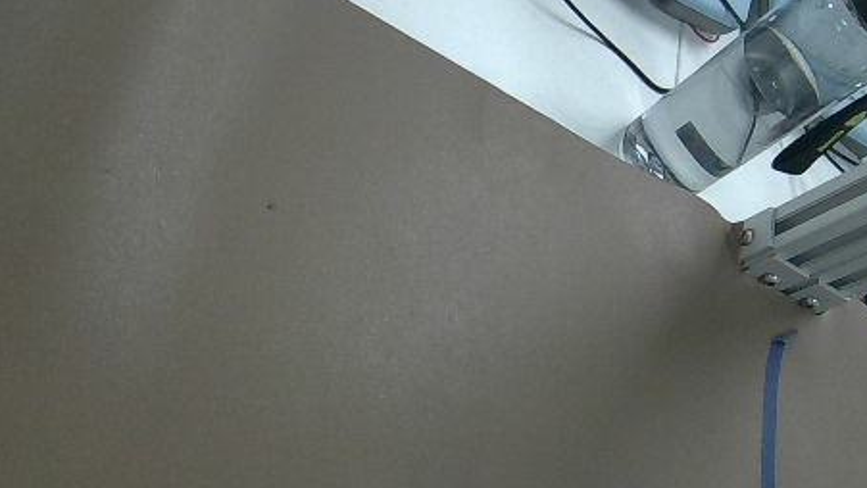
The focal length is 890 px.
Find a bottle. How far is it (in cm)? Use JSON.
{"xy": [854, 18], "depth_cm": 48.8}
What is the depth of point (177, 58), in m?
0.35
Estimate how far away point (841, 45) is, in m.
0.50
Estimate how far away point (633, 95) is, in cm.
66.2
